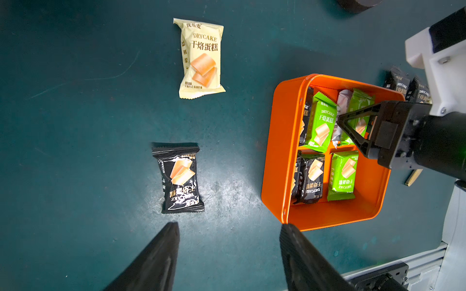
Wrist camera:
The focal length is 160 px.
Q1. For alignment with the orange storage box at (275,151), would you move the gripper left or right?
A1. Going by the photo, right.

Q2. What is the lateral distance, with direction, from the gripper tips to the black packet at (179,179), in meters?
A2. It's 0.060m to the left.

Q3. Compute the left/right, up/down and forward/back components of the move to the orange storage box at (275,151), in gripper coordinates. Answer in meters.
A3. Shift 0.059m to the right, 0.021m down and 0.127m forward.

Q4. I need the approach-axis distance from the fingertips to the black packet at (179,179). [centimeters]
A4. Roughly 9.0cm.

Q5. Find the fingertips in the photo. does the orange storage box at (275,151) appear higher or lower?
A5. In the photo, the orange storage box at (275,151) appears higher than the fingertips.

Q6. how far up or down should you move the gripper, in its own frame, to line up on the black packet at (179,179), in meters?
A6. The up/down offset of the black packet at (179,179) from the tool axis, in gripper coordinates, is 0.034m down.

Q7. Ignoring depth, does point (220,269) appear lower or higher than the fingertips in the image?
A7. Point (220,269) is lower in the image.

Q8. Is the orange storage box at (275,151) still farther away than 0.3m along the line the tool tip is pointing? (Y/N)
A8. N.

